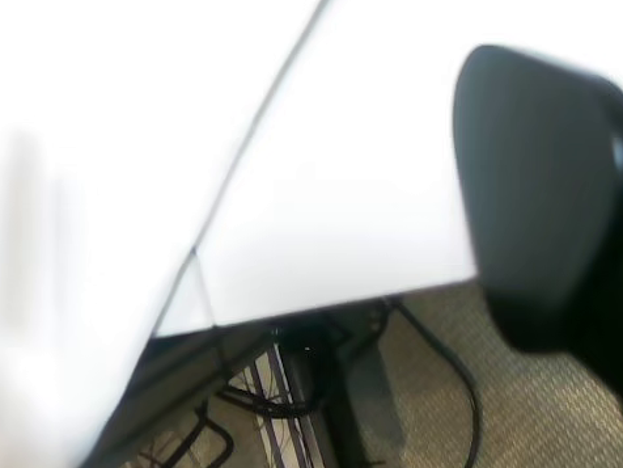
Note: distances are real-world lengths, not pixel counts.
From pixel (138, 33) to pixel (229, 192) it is 3.6 centimetres.
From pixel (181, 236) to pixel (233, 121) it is 2.6 centimetres.
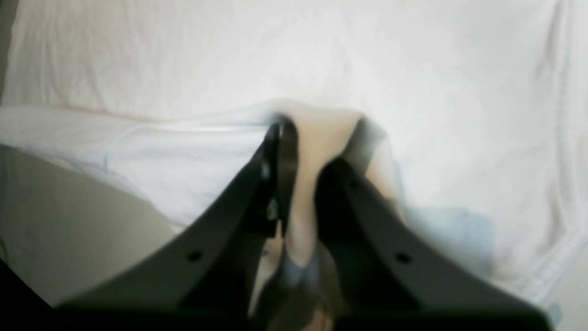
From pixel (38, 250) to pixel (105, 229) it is 18.3 centimetres.
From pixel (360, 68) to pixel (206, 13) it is 13.8 centimetres.
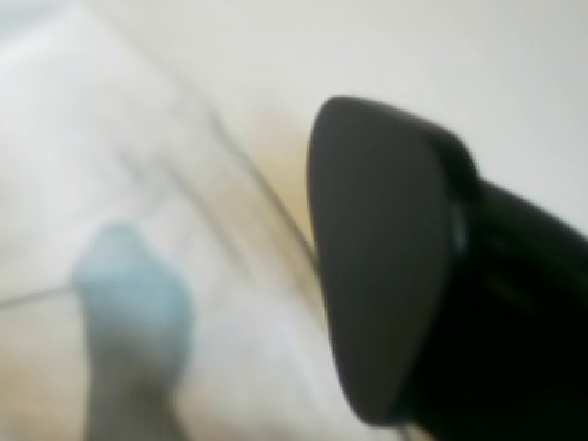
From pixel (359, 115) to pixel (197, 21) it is 11.8 centimetres.
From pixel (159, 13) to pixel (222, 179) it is 4.9 centimetres.
